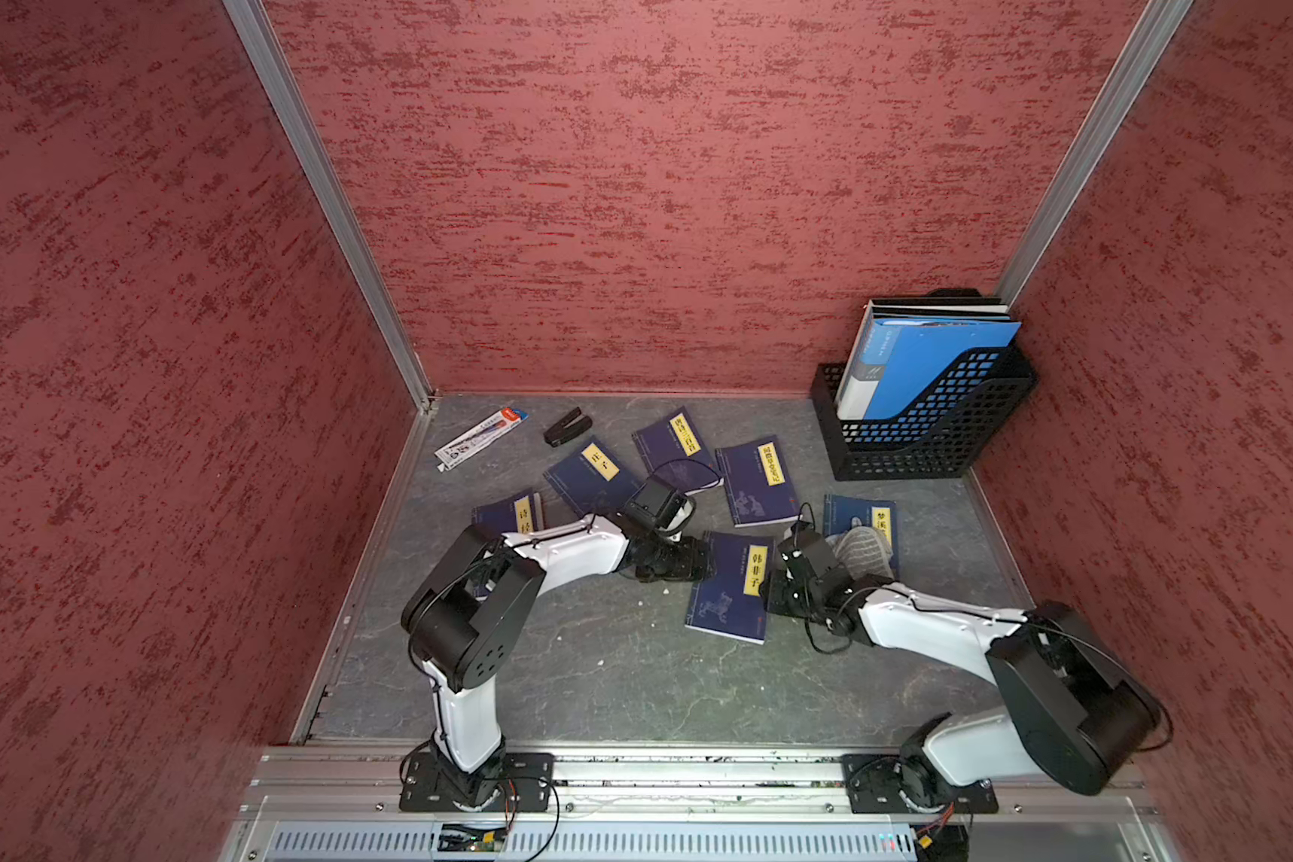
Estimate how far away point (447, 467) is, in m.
1.092
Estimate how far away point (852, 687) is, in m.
0.848
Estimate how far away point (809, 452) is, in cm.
113.8
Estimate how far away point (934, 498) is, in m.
1.072
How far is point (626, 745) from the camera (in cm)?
80.1
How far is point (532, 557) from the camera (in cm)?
53.3
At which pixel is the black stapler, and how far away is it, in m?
(577, 421), 1.160 m
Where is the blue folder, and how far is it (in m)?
(891, 362), 0.958 m
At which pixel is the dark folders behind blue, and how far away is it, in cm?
(881, 312), 94.2 cm
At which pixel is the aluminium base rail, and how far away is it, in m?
(293, 839), 0.716 m
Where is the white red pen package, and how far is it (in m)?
(501, 421), 1.165 m
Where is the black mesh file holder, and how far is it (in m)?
(904, 437), 1.120 m
